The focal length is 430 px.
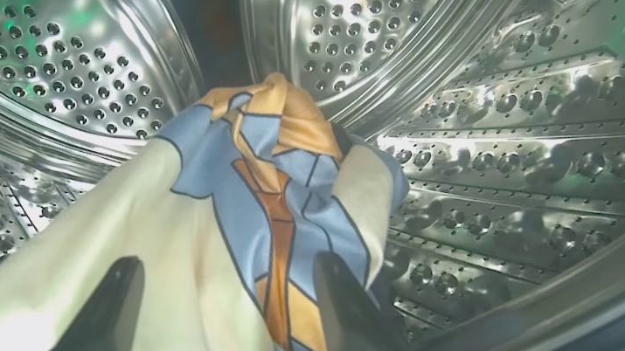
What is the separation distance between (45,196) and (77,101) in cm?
8.6

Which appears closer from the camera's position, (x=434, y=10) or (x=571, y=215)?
(x=571, y=215)

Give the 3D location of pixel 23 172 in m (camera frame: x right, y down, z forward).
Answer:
(-0.241, -0.003, 0.325)

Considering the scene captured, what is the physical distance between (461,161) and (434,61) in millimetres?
96

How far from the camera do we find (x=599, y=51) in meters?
0.276

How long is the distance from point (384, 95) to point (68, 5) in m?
0.264

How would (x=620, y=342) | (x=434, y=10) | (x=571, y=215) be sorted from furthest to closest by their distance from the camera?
(x=434, y=10), (x=571, y=215), (x=620, y=342)

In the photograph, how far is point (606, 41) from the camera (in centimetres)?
27.4

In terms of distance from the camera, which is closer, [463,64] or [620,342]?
[620,342]

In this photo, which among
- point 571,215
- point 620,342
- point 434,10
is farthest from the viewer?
point 434,10

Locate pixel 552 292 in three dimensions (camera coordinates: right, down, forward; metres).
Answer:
(0.078, 0.039, 0.155)

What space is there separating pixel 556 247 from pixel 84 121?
358mm

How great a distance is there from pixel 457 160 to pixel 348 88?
113 millimetres

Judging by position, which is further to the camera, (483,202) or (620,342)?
(483,202)

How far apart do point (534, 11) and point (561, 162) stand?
11.2 centimetres

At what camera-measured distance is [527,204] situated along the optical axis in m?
0.276

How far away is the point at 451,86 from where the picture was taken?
0.358 m

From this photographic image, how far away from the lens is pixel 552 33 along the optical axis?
302 mm

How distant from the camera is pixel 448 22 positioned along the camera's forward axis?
35.8cm

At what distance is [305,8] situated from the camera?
334mm

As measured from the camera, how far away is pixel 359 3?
1.130ft

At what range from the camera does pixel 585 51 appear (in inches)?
11.12

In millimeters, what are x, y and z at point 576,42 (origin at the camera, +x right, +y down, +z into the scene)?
(157, -80, 288)
